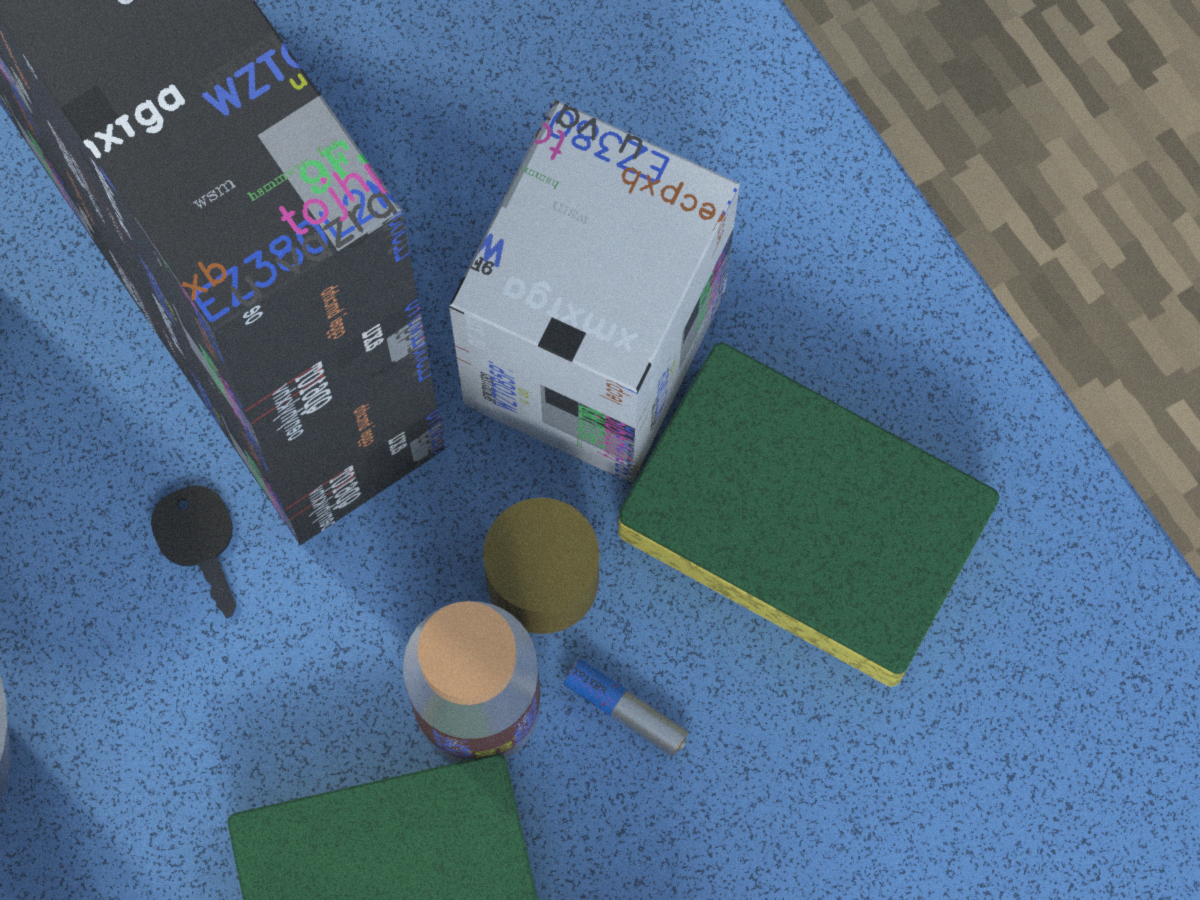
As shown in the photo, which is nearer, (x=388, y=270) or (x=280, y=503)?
(x=388, y=270)

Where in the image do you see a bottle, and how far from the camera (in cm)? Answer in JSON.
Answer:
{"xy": [473, 681], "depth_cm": 104.8}

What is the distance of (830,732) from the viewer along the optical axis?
3.772 ft

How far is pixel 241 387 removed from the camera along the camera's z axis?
0.955 m

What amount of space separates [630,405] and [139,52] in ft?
0.727

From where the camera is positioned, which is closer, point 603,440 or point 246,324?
point 246,324

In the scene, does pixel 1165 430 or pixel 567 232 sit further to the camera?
pixel 1165 430

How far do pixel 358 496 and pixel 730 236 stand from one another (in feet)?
0.511

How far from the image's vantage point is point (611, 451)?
3.730ft

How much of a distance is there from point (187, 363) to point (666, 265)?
166 mm

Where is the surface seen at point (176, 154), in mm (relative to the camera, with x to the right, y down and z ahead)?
(-112, -78, 905)

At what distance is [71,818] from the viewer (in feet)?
3.748

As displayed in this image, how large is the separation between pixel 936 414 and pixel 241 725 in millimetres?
259

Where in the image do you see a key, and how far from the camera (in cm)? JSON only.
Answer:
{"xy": [196, 537], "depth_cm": 116.1}

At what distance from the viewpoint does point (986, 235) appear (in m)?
2.064

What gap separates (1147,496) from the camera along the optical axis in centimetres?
202.7

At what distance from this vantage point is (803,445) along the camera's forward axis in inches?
44.86

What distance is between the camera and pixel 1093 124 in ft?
6.825

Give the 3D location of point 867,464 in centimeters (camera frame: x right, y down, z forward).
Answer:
(8.9, 0.5, 113.8)
